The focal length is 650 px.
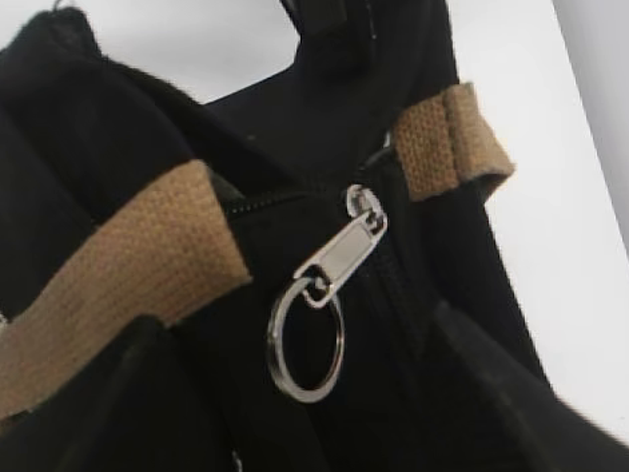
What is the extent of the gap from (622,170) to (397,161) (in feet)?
1.241

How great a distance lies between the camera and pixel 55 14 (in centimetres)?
11.4

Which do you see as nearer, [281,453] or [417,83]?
[281,453]

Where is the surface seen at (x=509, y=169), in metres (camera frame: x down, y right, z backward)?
(-0.017, 0.050, -0.170)

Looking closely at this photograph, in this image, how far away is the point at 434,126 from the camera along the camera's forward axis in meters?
0.173

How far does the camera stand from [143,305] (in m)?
0.130

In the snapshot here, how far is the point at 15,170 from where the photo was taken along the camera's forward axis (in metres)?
0.147

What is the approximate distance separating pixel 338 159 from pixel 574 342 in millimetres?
331

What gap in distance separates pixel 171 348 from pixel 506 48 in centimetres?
41.7

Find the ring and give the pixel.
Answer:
(307, 332)

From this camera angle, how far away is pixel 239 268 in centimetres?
12.2

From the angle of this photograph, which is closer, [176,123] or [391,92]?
[176,123]

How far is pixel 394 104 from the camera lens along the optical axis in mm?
175

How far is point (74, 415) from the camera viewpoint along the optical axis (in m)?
0.084

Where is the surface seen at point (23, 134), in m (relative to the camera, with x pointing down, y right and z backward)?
(-0.021, -0.061, -0.138)

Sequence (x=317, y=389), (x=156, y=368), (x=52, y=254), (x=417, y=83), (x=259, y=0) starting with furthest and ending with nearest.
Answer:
(x=259, y=0), (x=417, y=83), (x=52, y=254), (x=317, y=389), (x=156, y=368)

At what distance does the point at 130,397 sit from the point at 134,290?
4.1cm

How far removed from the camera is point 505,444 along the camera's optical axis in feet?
0.269
